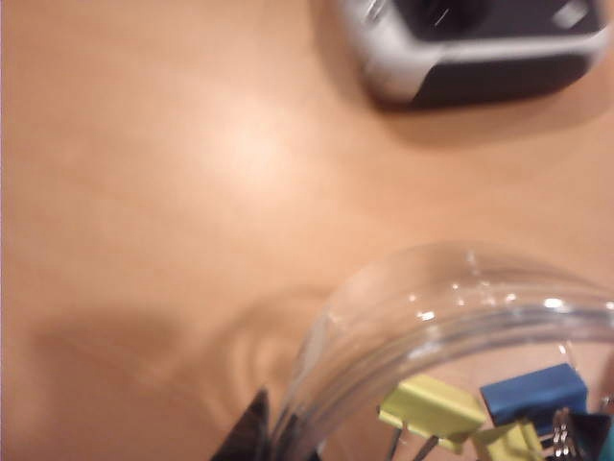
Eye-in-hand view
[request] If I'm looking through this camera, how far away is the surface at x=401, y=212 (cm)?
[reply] 25.9
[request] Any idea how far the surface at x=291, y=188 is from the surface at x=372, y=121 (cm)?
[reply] 6.9
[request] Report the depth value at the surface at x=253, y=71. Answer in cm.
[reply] 30.3
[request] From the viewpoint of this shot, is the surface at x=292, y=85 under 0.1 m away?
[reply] no
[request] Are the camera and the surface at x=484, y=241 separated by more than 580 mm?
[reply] no
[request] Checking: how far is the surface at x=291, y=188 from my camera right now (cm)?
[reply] 27.2
